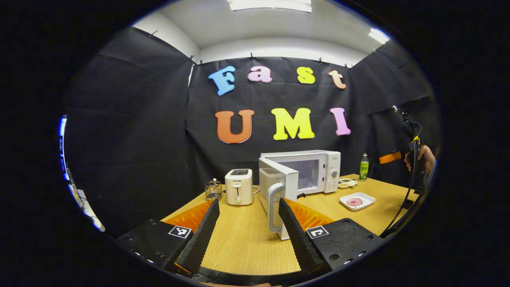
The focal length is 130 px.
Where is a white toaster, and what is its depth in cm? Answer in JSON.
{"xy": [240, 176], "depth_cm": 50.9}
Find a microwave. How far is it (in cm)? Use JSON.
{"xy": [296, 172], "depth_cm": 24.1}
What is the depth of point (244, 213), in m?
0.43
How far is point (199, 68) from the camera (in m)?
0.95
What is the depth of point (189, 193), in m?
0.83
